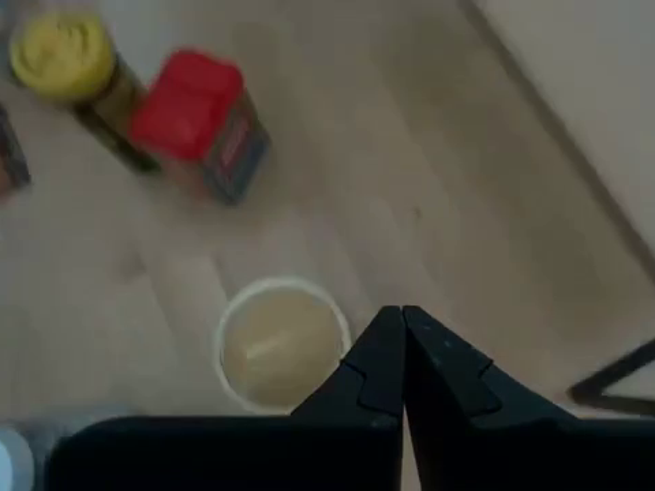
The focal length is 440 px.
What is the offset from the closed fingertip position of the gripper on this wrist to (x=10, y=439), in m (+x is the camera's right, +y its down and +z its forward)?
(-0.152, 0.063, 0.088)

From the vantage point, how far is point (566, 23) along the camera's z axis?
348 mm

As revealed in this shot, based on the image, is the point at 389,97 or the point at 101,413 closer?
the point at 101,413

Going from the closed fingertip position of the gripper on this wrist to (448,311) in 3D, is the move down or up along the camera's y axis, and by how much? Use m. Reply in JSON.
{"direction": "down", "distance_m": 0.026}

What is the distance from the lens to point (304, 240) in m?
0.317

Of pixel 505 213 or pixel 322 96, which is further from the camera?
pixel 322 96

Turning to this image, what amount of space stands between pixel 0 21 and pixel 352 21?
0.281m

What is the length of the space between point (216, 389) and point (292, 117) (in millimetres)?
203

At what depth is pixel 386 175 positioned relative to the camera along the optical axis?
1.066ft

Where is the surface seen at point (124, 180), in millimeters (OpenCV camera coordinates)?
(-149, -48, 339)

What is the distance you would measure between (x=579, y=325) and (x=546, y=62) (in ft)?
0.679

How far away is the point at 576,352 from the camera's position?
28.2 cm

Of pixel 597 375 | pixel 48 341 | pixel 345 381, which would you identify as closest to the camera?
pixel 345 381

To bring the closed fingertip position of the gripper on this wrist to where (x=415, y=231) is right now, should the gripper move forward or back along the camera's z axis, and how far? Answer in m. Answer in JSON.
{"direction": "forward", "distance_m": 0.204}

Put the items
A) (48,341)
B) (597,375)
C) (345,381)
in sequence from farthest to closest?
1. (48,341)
2. (597,375)
3. (345,381)

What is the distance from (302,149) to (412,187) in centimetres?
8.7

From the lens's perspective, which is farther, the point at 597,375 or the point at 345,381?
the point at 597,375

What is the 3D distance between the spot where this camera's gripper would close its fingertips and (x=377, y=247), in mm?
205

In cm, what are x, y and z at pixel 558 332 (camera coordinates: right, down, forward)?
(15.5, 5.8, 28.7)

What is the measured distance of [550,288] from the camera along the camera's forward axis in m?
0.295

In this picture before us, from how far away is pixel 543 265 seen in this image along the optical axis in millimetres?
299

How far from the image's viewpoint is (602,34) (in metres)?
0.343

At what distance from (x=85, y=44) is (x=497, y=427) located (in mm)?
269

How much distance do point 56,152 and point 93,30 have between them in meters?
0.142

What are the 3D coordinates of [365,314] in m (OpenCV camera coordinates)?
(0.026, 0.047, 0.300)

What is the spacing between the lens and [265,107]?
1.135ft

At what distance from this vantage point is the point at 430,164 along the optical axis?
1.065 ft
